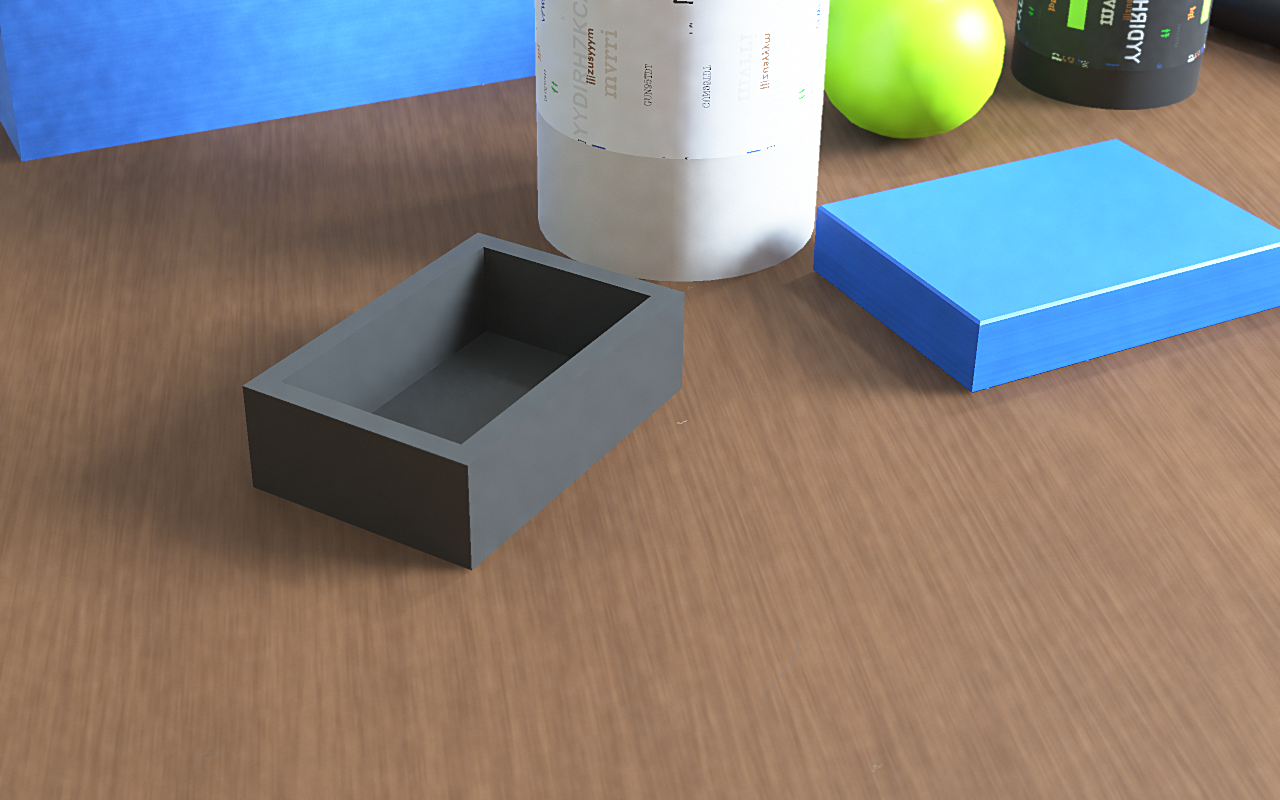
What's the z-distance of the tray seen at column 454, row 385 from the camera? -> 53.0 centimetres
Range to the box seen at column 1047, row 261? -> 55.5 centimetres
In terms of distance to the camera, which is greater: the spot at pixel column 175, row 672 or the spot at pixel column 969, row 216? -> The spot at pixel column 969, row 216
From the camera's point of view, which is nearer: the spot at pixel column 264, row 361 or the spot at pixel column 1073, row 41? -> The spot at pixel column 264, row 361
Depth estimate for the spot at pixel column 645, row 194, please. -> 57.7 centimetres
